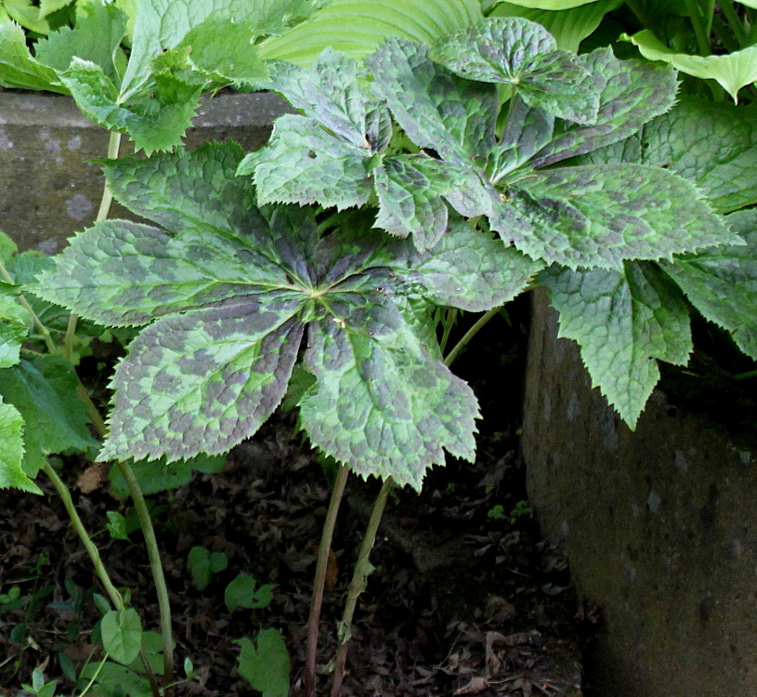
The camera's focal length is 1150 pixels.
How long is it, the mottled leaf at (613, 215) in inches? Leave out the unit. 5.4
Tell me the width of the leaf stem at (98, 218) in the real world. (Unit: inches) Leave out the unit. 0.3
Not the pixel distance, the real one: how far is the palmate leaf at (267, 315) from the green stem at (153, 568) in inches? Leave out the unit. 11.0
